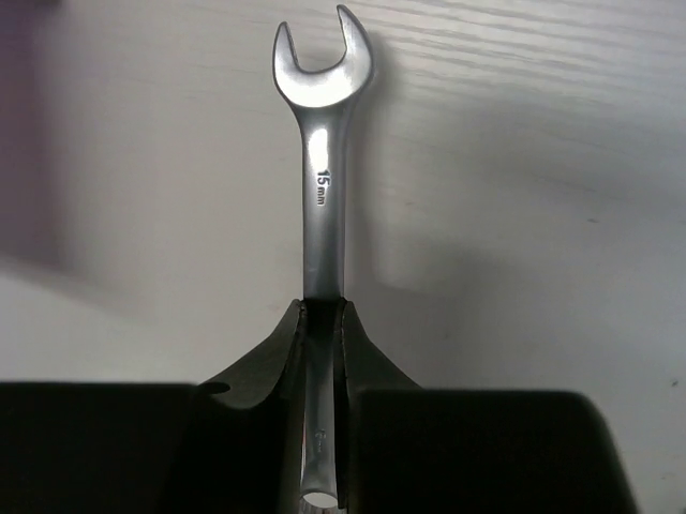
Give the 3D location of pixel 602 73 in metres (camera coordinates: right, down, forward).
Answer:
(0.079, -0.058, 0.126)

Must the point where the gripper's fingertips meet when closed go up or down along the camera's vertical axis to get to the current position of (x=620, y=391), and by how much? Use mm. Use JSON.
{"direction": "down", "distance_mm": 32}

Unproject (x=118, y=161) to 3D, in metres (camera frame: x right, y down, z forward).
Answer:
(-0.104, -0.047, 0.193)

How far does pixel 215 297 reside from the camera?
202 millimetres

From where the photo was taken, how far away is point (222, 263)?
0.637 ft

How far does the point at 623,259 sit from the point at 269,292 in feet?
0.455

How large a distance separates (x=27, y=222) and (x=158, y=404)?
251mm

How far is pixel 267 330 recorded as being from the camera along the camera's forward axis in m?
0.199

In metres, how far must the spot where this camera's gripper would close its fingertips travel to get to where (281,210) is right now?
0.050

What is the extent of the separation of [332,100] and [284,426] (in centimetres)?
9.6

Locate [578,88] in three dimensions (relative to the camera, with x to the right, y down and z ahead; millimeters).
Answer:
(73, -54, 129)

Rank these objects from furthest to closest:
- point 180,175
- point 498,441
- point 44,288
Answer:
point 44,288
point 180,175
point 498,441

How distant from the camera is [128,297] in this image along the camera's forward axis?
8.70 inches

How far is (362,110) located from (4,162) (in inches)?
7.65

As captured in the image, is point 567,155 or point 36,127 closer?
point 567,155

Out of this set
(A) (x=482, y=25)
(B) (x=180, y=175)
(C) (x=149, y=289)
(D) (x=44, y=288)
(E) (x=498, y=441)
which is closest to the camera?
(E) (x=498, y=441)

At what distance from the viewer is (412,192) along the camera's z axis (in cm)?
15.6

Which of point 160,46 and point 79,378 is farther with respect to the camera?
point 79,378

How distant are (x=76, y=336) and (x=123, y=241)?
3.21 inches

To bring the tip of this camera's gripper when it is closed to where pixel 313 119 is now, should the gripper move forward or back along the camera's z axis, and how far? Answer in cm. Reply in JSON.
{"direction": "back", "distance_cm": 2.1}

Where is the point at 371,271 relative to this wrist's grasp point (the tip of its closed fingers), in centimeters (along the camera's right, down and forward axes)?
(1.8, -1.3, 2.2)

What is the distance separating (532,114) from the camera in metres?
0.135

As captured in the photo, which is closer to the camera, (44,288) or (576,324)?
(576,324)

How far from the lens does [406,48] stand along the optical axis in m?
0.140

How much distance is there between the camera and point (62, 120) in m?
0.195

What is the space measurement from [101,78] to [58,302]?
0.133 metres

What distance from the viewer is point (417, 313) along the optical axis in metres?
0.172
